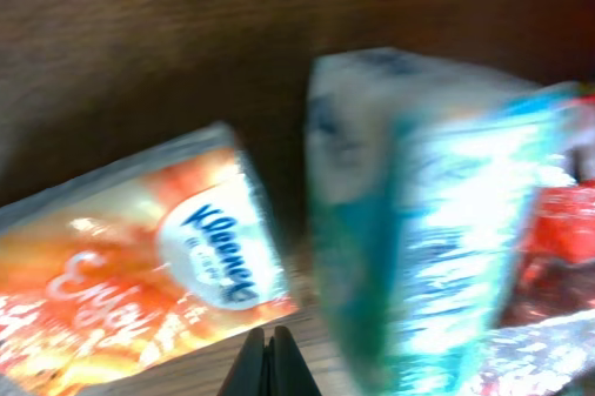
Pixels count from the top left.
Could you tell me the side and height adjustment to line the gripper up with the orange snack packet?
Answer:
31 mm left; 22 mm up
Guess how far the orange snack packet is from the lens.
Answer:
87 mm
